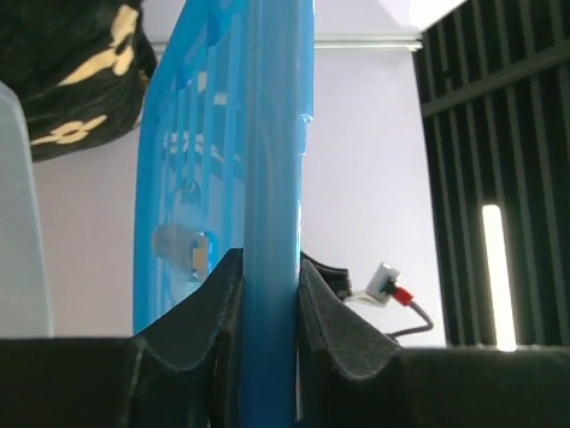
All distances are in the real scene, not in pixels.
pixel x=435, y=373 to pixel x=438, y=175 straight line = 2.95 m
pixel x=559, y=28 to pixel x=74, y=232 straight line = 2.10 m
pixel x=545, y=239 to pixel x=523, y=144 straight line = 0.46 m
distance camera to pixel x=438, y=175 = 2.83 m
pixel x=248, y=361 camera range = 0.11 m
